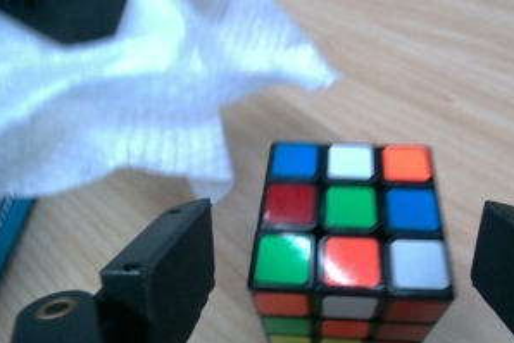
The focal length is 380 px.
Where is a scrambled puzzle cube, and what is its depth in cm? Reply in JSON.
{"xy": [351, 288], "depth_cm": 9.9}
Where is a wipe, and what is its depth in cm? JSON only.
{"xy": [97, 107], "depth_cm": 9.2}
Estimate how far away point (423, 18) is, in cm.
28.9
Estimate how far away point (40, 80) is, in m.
0.089
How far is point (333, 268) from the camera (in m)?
0.102
